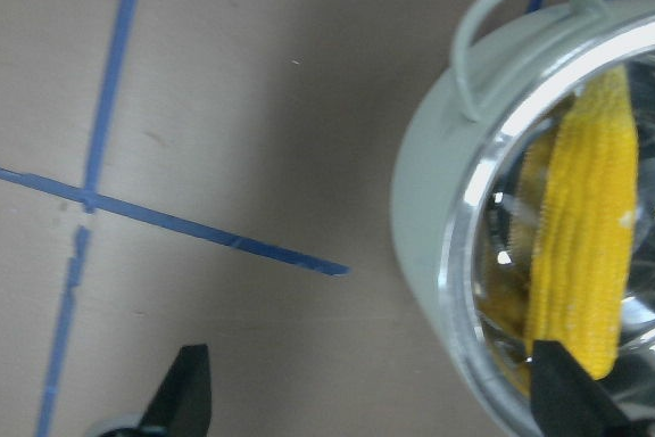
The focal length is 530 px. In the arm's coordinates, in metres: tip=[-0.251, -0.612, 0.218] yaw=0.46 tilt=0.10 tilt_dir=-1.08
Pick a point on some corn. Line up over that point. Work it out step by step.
Corn: pixel (583, 240)
Spot straight below the gripper: (341, 182)
Gap right in the image: about 0.136 m
Gap up in the image: about -0.016 m
Image right, in the arm's axes = (cos(yaw), sin(yaw)) = (cos(0.46), sin(0.46)) = (0.896, 0.444)
Image up, in the arm's axes = (-sin(yaw), cos(yaw)) = (-0.444, 0.896)
Move = gap right * image right + gap up * image up = 0.136 * (0.896, 0.444) + (-0.016) * (-0.444, 0.896) = (0.129, 0.046) m
New position = tip + move = (-0.251, -0.612) + (0.129, 0.046) = (-0.122, -0.566) m
Length of the move = sqrt(0.129^2 + 0.046^2) = 0.137 m
Lined up already (within 0.02 m)? 0.137 >= 0.02, so no
